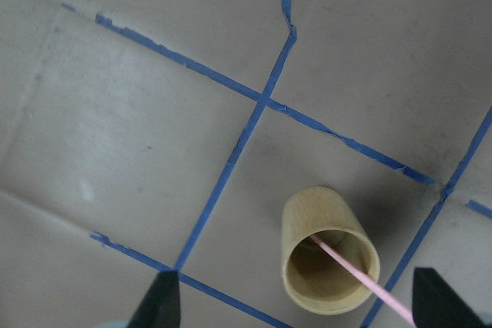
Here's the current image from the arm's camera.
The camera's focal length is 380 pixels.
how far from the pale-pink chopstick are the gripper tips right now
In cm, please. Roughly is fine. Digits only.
19
